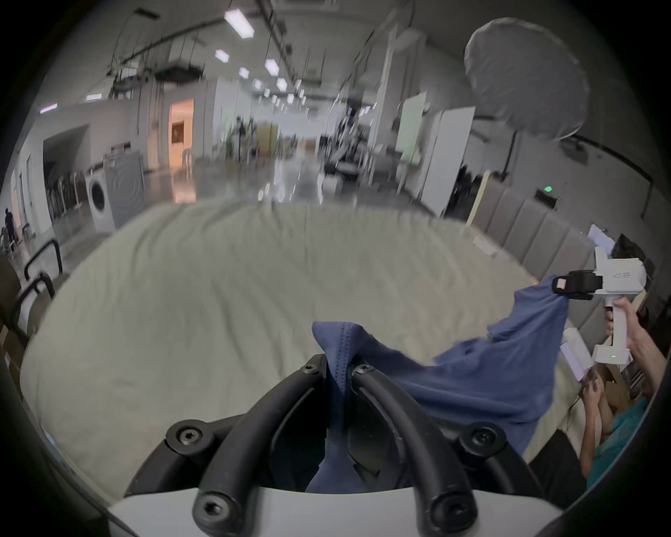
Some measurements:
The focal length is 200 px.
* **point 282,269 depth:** 19.0 inches.
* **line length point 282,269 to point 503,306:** 28.5 inches.
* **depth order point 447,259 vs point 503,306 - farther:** Point 447,259.
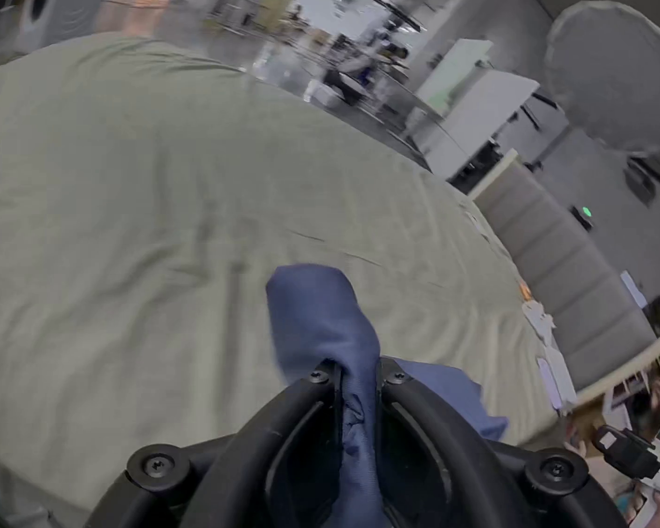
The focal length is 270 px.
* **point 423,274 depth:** 21.0 inches.
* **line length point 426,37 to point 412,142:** 112.1 inches.
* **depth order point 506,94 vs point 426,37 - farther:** Point 426,37.
